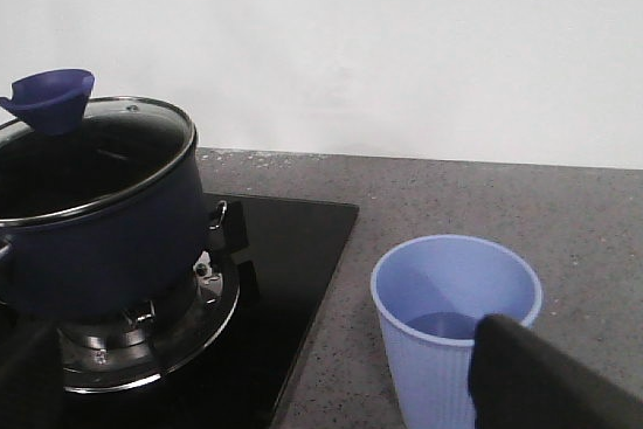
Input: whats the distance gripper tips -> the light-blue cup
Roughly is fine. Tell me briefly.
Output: Distance from the fingertips to the light-blue cup: 23 centimetres.
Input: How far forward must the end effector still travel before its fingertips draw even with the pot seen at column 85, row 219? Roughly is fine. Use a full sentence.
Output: Measured along the approach axis, the fingertips are short of the pot by 18 centimetres.
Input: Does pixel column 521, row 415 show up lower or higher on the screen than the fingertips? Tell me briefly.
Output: Pixel column 521, row 415 is lower in the image.
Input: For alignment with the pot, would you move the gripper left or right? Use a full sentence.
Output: Relative to the gripper, the pot is on the left.
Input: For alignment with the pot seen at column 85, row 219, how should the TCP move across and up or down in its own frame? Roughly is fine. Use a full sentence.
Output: To line the gripper up with the pot seen at column 85, row 219 in its own frame, it should move 10 centimetres to the left and 4 centimetres down.
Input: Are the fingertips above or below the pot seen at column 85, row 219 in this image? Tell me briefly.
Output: The fingertips appear below the pot seen at column 85, row 219 in the image.
